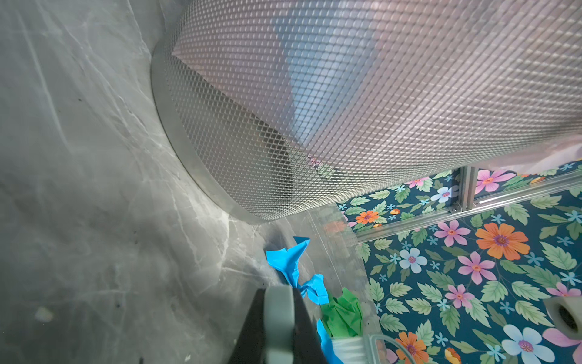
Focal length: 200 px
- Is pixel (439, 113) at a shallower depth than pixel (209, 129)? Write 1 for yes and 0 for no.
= 1
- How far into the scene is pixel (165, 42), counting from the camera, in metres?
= 0.168
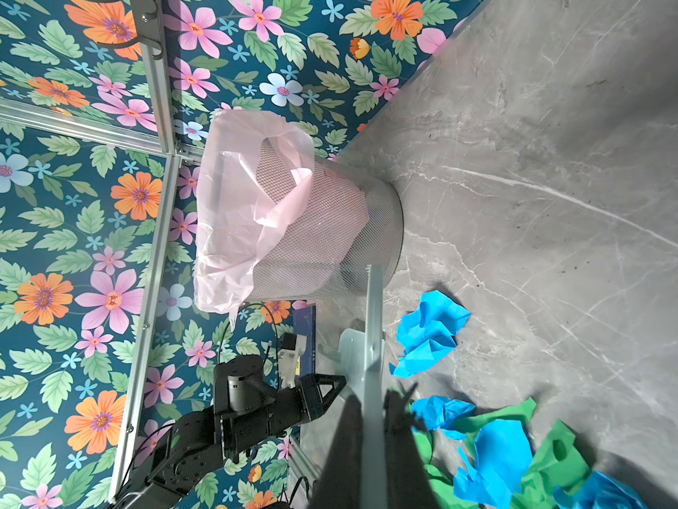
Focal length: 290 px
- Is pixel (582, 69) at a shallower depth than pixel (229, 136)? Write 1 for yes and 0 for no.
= 1
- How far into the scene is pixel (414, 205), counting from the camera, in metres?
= 0.441
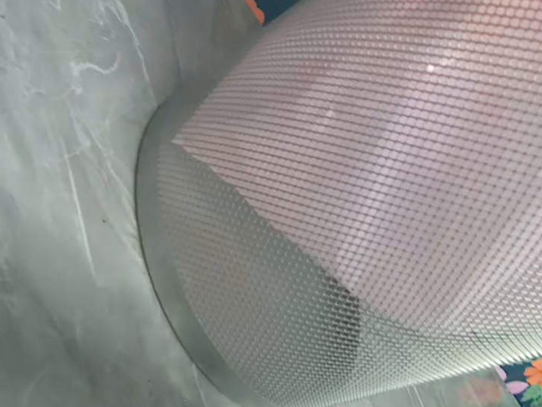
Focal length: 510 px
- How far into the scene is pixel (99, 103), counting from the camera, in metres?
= 0.287
